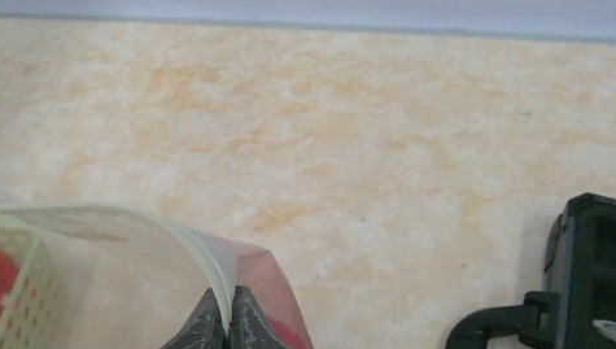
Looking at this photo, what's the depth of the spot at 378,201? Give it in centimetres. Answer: 47.8cm from the camera.
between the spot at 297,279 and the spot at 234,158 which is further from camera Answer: The spot at 234,158 is the farther one.
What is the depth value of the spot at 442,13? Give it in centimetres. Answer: 62.7cm or so.
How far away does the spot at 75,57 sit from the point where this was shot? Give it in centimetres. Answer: The spot at 75,57 sits about 60.6cm away.
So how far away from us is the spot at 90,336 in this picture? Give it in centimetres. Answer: It's about 39.6cm away.
